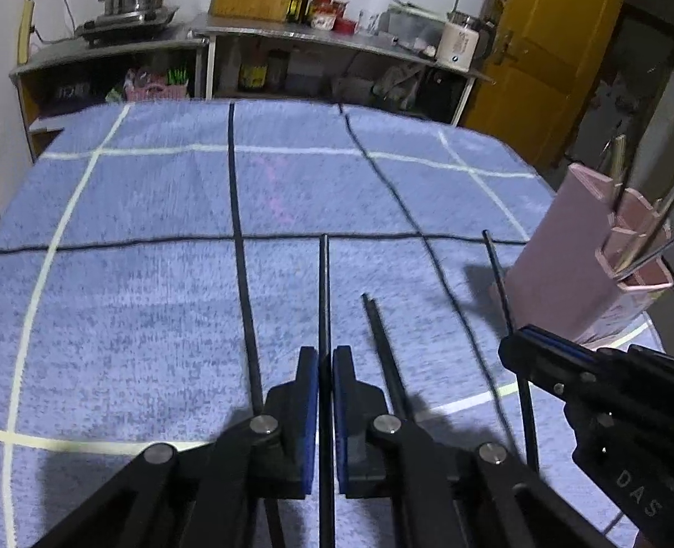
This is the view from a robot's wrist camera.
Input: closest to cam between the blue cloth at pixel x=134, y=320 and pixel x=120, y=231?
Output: blue cloth at pixel x=134, y=320
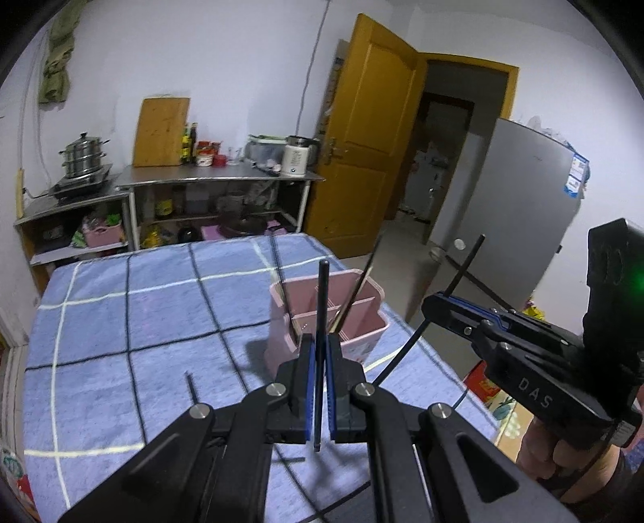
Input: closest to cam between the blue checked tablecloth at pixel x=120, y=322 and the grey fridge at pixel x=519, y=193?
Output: blue checked tablecloth
